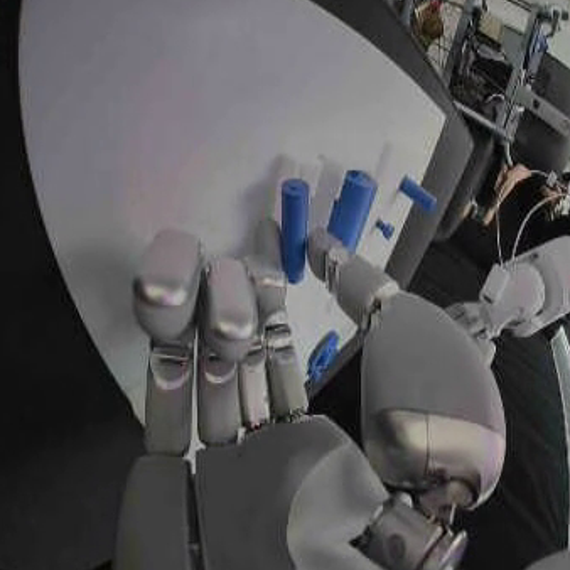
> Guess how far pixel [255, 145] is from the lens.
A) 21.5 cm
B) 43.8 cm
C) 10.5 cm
C
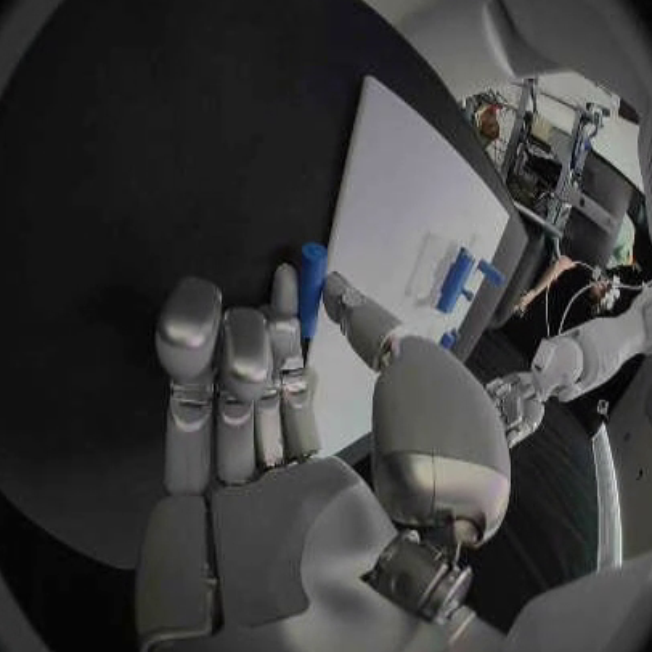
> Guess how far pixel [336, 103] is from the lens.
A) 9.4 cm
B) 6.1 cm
A
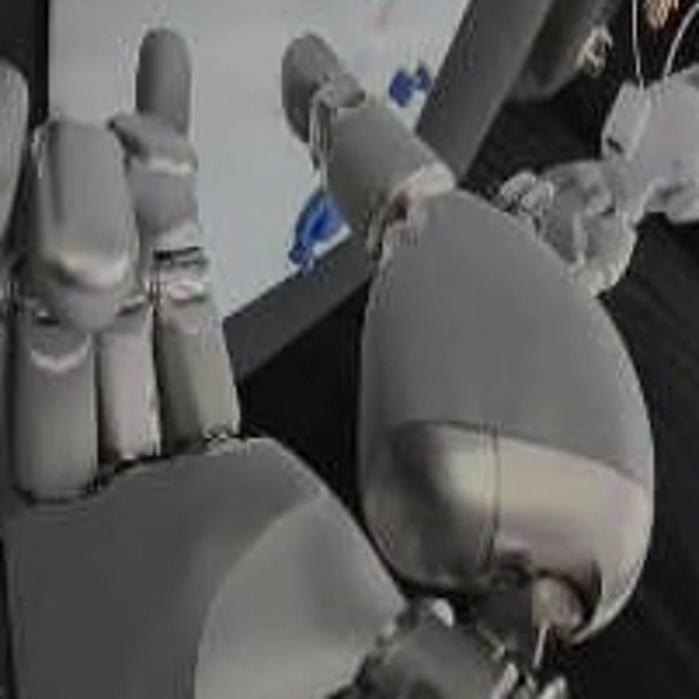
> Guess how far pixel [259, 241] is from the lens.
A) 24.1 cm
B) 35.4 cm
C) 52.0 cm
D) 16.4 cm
B
